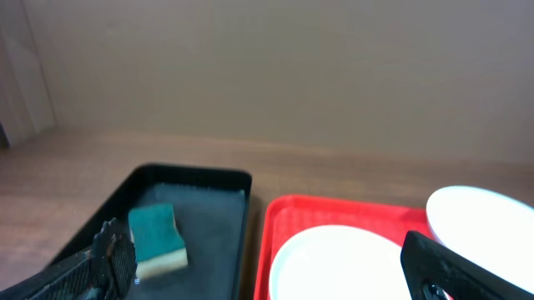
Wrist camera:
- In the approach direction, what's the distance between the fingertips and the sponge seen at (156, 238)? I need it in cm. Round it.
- 16 cm.
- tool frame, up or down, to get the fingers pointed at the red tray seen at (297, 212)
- Down.
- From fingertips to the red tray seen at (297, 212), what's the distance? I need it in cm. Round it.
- 33 cm.
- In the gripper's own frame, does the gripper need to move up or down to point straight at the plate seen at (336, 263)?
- Down.
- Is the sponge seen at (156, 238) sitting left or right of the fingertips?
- Left.
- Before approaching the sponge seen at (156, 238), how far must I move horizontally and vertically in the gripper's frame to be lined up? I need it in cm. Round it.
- Left by 13 cm / down by 15 cm.
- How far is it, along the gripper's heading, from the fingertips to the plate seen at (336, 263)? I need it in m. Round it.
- 0.16 m.
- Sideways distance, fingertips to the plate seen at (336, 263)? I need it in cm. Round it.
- Right by 8 cm.
